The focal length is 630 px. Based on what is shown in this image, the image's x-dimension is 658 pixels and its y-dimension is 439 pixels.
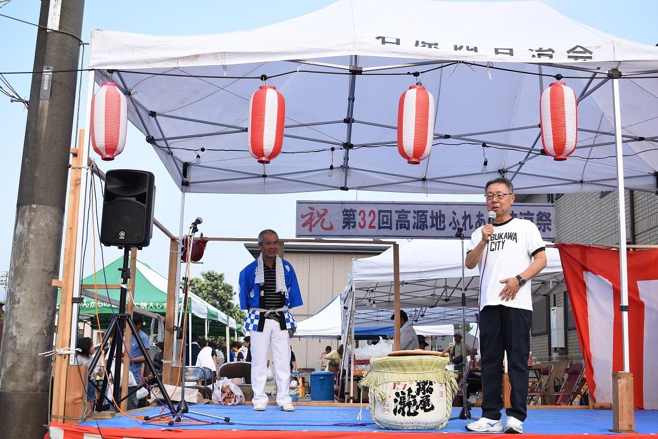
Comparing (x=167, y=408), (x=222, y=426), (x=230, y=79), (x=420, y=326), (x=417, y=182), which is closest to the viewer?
(x=222, y=426)

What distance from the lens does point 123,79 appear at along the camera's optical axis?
708 cm

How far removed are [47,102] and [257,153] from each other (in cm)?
198

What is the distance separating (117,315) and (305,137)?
4.39 metres

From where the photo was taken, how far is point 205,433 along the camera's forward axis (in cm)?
430

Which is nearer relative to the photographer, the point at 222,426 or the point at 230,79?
the point at 222,426

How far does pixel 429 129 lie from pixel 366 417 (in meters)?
2.76

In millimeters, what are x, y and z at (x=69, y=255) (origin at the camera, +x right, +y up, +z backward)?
(-2025, -281, -4957)

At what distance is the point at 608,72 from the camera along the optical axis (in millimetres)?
5297

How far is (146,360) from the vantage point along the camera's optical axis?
5059 mm

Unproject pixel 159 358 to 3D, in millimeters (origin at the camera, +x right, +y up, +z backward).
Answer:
(-2761, -2265, -10328)

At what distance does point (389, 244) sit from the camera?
8.62 meters

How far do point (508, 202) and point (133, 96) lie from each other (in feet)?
15.6

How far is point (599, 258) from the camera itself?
6.90m

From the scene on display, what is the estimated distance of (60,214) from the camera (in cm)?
577

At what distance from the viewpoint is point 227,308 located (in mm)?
48750

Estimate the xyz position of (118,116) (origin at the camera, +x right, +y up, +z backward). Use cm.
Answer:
(-183, 90, -551)

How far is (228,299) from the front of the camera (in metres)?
49.3

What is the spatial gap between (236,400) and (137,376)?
212cm

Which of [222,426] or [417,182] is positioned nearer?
[222,426]

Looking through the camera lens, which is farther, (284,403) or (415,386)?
(284,403)

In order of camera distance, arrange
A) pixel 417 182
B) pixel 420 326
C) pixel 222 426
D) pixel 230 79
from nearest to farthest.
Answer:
pixel 222 426
pixel 230 79
pixel 417 182
pixel 420 326

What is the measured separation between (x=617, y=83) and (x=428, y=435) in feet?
10.7
